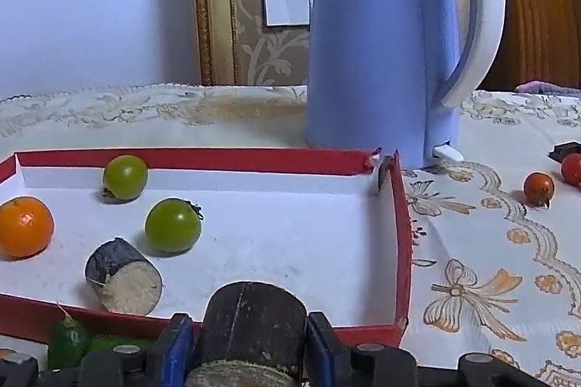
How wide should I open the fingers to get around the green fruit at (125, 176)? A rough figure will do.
3 cm.
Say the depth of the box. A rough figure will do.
33 cm.
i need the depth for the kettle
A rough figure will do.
39 cm.
